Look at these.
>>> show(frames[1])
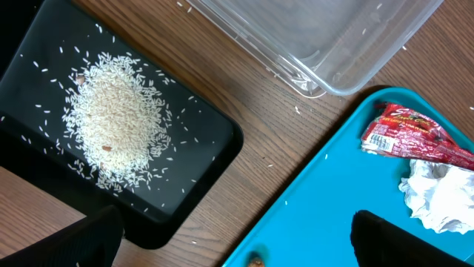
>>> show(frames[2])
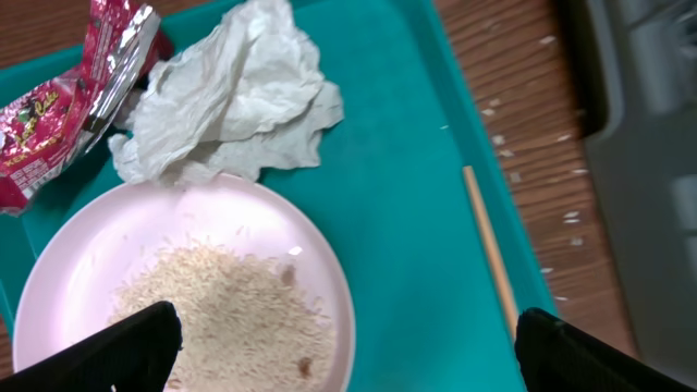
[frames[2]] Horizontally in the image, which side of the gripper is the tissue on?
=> Left
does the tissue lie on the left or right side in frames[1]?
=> Right
